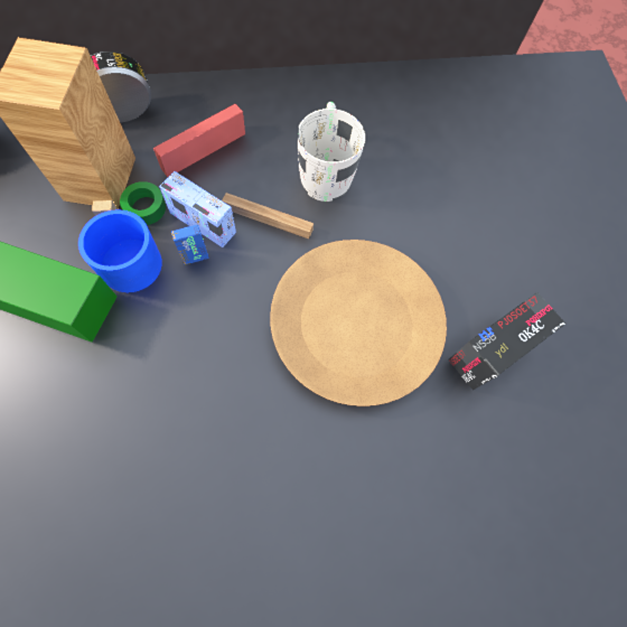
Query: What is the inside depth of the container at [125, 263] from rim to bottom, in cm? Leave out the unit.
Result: 5.4
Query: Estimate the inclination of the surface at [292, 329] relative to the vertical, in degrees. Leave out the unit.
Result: 63
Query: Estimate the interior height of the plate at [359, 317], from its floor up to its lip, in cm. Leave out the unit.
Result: 1.7
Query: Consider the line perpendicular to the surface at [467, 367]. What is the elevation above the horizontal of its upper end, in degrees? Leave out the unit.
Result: 0
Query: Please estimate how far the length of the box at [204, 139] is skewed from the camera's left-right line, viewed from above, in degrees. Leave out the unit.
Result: 38
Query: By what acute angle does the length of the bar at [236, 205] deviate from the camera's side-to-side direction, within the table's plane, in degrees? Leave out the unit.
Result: 20
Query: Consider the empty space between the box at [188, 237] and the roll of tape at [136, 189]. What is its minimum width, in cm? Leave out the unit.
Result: 5.9
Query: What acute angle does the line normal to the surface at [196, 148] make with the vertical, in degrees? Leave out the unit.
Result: 90
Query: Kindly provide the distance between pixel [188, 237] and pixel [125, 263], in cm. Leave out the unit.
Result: 7.0
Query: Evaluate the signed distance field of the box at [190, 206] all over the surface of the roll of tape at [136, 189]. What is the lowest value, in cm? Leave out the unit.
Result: 0.7
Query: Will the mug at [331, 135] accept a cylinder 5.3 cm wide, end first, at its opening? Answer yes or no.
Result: Yes.
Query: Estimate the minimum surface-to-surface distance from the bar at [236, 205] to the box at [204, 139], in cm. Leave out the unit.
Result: 7.2
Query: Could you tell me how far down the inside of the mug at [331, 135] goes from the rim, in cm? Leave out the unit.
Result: 8.2
